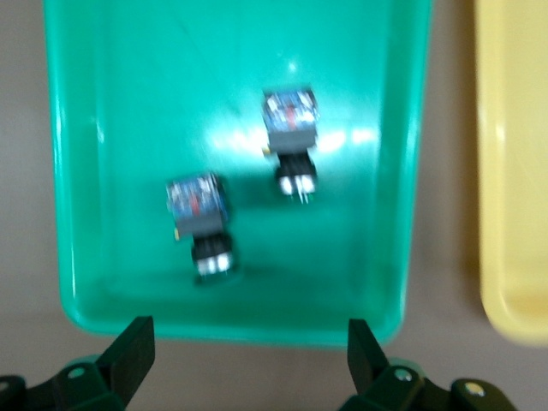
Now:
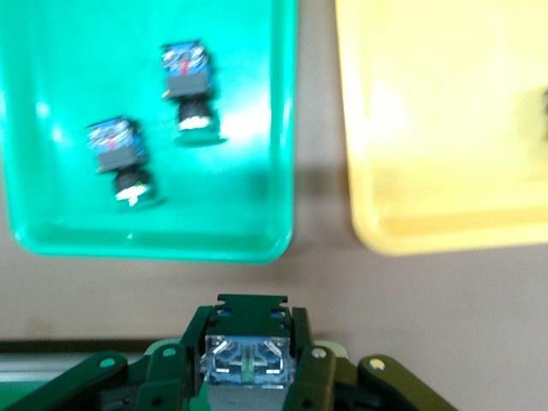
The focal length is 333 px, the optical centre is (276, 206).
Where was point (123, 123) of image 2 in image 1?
[210, 180]
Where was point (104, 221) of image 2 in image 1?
[169, 291]
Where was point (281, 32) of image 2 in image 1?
[403, 80]
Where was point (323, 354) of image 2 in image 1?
on the gripper
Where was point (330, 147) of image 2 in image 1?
[446, 210]
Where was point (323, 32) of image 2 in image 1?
[443, 80]
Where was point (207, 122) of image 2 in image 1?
[310, 182]
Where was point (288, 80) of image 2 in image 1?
[413, 135]
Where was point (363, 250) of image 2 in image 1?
[479, 329]
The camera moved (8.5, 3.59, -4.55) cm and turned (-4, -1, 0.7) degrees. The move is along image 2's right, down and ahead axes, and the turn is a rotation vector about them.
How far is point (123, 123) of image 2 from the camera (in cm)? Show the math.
In image 1: (210, 180)
Lens distortion: small
Corrected for the turn = (210, 180) rotated by (4, 1, -0.7) degrees = (215, 157)
Shift in x = 215 - 123 = 92 px
Pixels from centre = 215 - 276 = -61 px
Depth = (focal length * move right - pixels from centre * move ahead) / shift = (333 * 8.5 - (-61) * (-4.55)) / 92 = (2830.5 - 277.55) / 92 = 2552.95 / 92 = 27.7 cm
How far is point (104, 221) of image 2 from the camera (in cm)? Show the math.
In image 1: (169, 291)
Lens distortion: small
Corrected for the turn = (169, 291) rotated by (4, 1, -0.7) degrees = (178, 267)
Shift in x = 178 - 104 = 74 px
Pixels from centre = 178 - 276 = -98 px
Depth = (focal length * move right - pixels from centre * move ahead) / shift = (333 * 8.5 - (-98) * (-4.55)) / 74 = (2830.5 - 445.9) / 74 = 2384.6 / 74 = 32.2 cm
